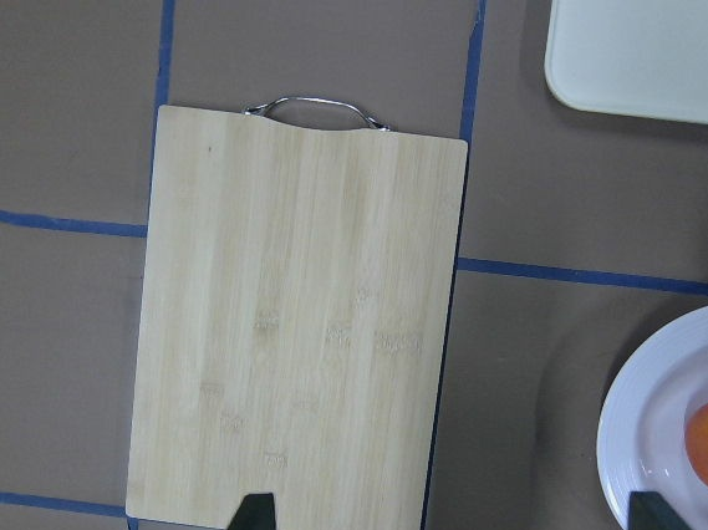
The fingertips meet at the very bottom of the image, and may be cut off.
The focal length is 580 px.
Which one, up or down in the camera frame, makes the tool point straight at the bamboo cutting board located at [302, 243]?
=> up
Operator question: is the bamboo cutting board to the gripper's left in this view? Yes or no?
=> yes
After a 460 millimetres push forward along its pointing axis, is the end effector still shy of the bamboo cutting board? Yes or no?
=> no
